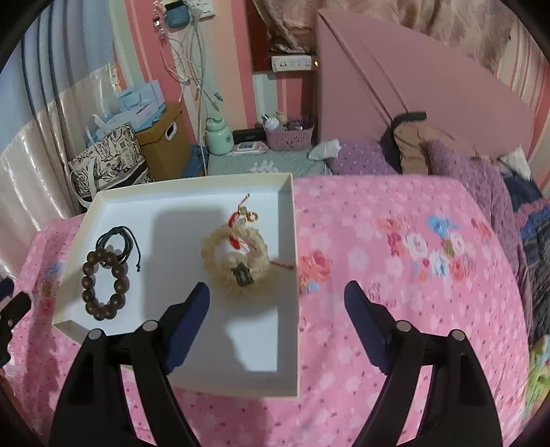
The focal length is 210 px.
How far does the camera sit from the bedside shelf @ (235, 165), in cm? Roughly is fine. It's roughly 79 cm from the lens.
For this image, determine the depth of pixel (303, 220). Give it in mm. Maybe 252 mm.
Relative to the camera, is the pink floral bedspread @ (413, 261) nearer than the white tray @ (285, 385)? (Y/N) N
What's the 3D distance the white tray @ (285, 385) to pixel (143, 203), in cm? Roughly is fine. ~31 cm
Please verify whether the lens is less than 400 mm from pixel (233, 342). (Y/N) Y
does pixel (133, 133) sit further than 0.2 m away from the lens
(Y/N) Y
